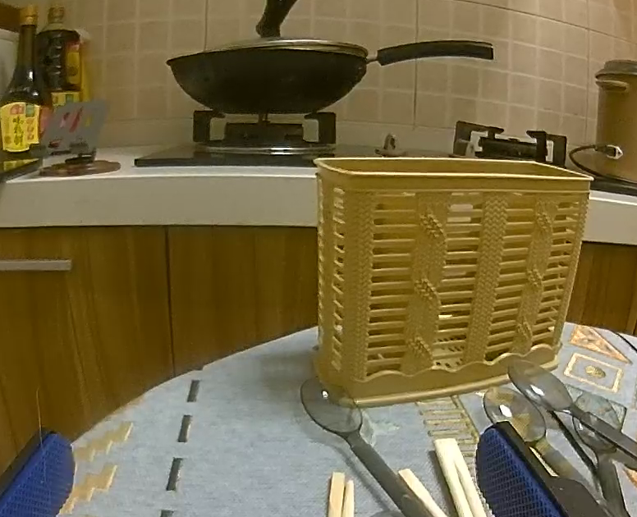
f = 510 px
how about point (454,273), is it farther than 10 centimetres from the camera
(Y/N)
Y
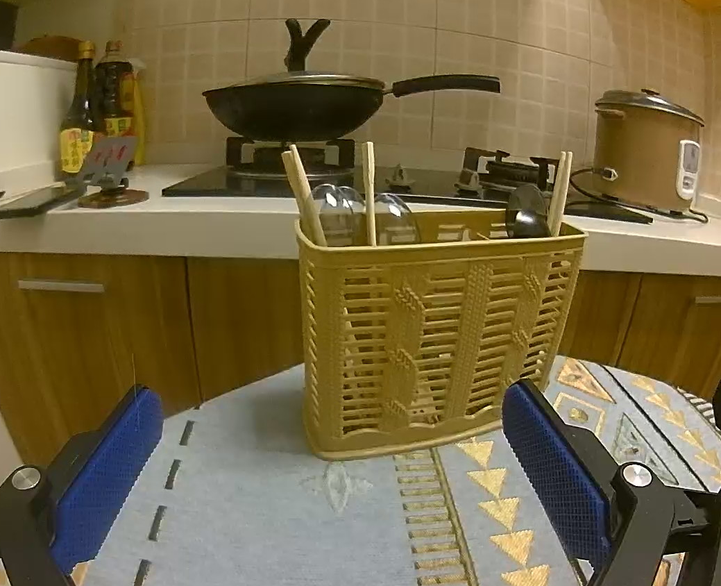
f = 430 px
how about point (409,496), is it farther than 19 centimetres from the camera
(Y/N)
Y
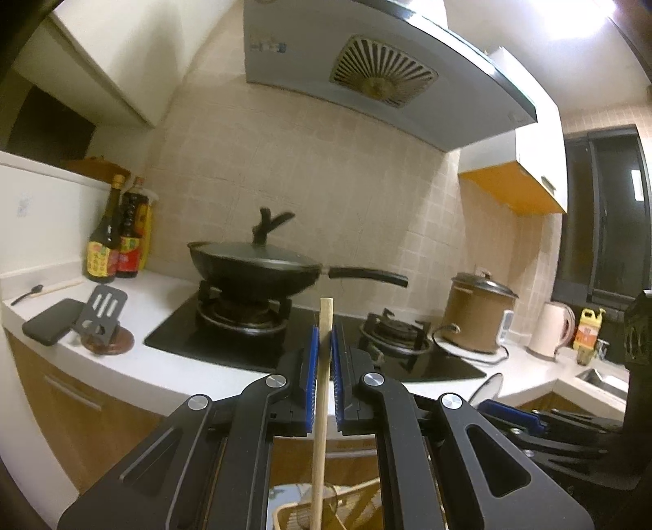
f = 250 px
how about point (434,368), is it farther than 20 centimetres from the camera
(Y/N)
Y
